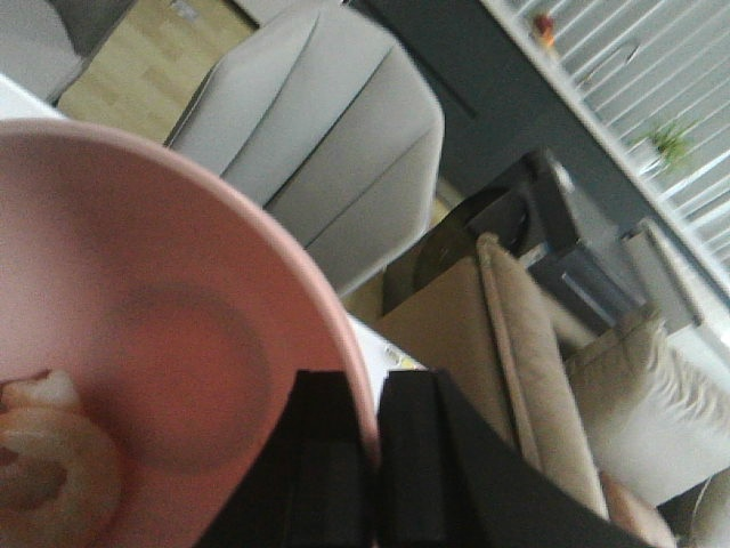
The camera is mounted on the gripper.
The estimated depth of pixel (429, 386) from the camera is 4.3 inches.
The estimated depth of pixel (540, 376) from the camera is 49.5 inches.
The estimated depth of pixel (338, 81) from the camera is 40.9 inches.
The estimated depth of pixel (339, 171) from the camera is 43.2 inches.
